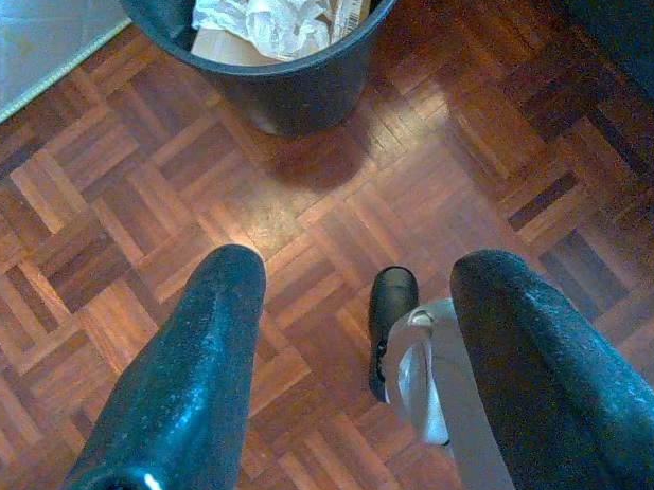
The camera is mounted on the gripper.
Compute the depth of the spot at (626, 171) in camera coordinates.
26 in
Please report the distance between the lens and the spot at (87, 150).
27 in
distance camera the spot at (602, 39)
25 in
